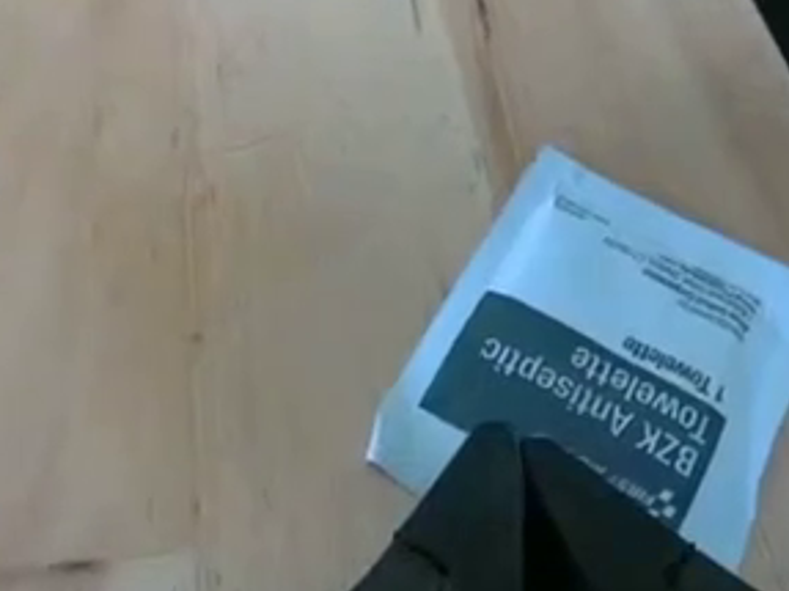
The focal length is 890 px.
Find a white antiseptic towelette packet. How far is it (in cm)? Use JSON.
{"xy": [639, 339], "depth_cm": 12.3}
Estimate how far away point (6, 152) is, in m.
0.122
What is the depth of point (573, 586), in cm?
7.6
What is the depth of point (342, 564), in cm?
10.2
